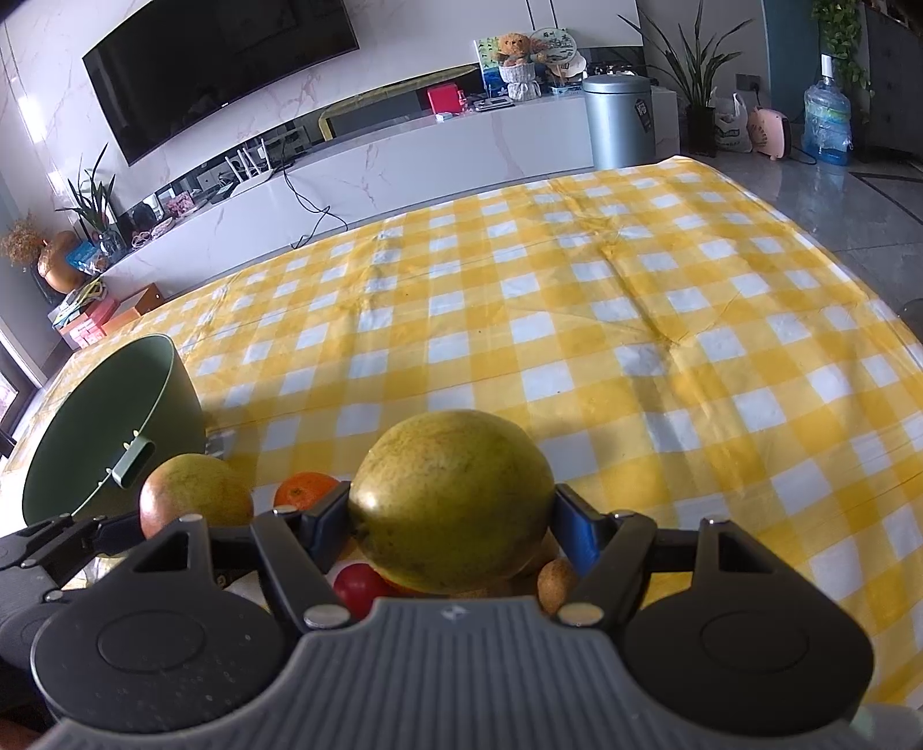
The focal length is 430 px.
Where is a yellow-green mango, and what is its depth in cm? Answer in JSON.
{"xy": [450, 497], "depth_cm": 11.1}
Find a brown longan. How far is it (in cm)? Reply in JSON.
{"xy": [554, 583], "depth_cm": 16.2}
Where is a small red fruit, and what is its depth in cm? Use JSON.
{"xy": [361, 586], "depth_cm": 18.1}
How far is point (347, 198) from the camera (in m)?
1.580
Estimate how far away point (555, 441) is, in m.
0.235
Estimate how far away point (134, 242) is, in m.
1.680
